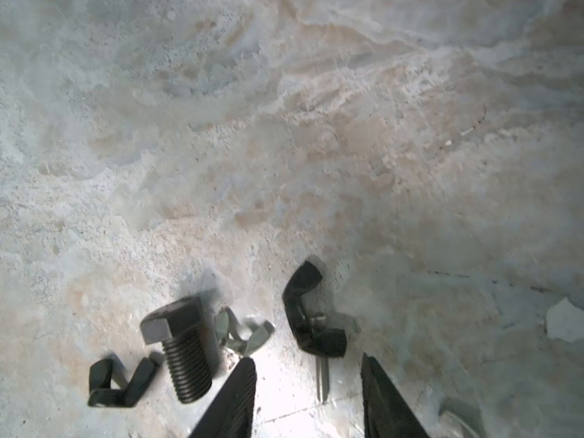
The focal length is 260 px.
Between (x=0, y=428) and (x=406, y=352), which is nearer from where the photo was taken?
(x=406, y=352)

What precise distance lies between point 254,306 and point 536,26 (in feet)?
0.545

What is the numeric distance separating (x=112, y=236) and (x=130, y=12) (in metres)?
0.119

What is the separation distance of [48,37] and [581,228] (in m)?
0.291

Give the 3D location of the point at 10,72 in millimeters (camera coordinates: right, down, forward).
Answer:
(-177, -85, 171)

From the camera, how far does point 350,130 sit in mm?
123

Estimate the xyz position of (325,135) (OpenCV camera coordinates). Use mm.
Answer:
(16, -37, 125)

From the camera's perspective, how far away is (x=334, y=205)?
12.2 centimetres

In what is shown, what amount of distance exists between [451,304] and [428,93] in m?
0.085

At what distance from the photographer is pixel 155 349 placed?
137 mm

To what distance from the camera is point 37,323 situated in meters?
0.154

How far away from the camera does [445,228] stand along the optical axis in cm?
11.1

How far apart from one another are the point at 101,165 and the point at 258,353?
0.129 m

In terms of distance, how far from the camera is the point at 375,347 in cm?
11.4

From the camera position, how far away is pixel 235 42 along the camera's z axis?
13.8 cm

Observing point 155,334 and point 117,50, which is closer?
point 155,334

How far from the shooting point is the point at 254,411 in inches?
4.88

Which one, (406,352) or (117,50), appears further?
(117,50)

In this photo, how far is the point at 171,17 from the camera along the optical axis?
0.485 ft

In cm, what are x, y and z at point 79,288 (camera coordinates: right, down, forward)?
(-11.8, 3.6, 15.0)

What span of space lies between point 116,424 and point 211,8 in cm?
21.1
